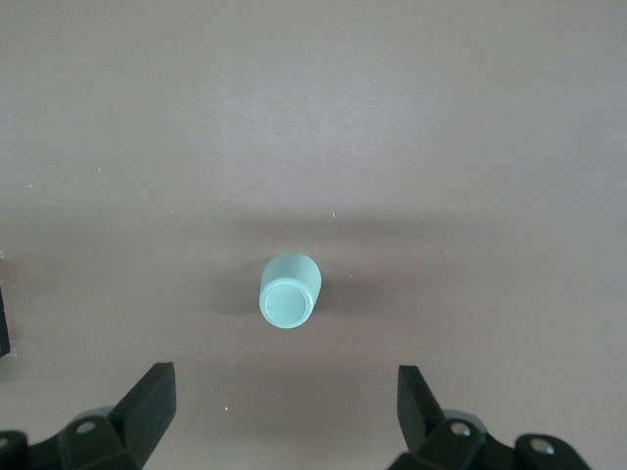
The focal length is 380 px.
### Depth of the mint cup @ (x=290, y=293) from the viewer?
About 395 mm.

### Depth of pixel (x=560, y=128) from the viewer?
About 443 mm.

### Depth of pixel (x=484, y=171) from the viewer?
About 452 mm.

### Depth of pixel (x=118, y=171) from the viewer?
About 454 mm.

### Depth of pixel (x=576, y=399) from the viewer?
About 506 mm.

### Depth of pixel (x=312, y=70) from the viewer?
About 432 mm.

